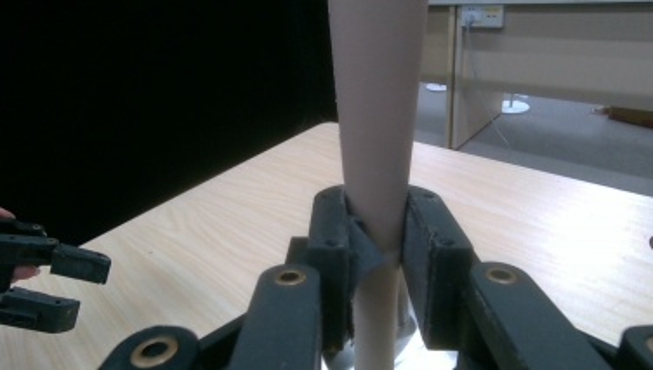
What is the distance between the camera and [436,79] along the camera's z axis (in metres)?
2.006

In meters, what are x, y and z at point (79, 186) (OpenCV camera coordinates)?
(-0.439, 0.003, 0.683)

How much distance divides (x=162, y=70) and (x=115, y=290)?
0.463 metres

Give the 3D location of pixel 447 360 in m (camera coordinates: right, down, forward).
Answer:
(0.089, 0.129, 0.271)

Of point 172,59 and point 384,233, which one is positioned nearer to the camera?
point 384,233

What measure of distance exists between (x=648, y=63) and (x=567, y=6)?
376 mm

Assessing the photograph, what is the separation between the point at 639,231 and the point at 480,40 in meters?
1.633

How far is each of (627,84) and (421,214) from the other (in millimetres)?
1866

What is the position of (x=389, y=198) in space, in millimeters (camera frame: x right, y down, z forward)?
(15, 3, 89)

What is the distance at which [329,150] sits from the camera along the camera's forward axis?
617 millimetres

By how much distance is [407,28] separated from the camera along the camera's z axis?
0.222ft

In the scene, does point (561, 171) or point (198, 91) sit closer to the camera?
point (198, 91)

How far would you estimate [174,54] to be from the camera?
0.726m

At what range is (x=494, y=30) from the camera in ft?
5.582

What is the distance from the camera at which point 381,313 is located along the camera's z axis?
0.114 meters

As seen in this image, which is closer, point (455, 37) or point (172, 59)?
point (172, 59)

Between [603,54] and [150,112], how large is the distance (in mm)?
1672

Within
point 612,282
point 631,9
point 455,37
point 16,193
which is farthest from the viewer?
point 455,37

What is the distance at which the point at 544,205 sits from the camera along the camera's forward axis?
16.68 inches

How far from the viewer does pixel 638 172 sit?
176.3cm

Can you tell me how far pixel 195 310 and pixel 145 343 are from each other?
0.337 metres

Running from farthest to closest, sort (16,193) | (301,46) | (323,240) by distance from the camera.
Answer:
(301,46)
(16,193)
(323,240)

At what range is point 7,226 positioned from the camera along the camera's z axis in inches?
11.47
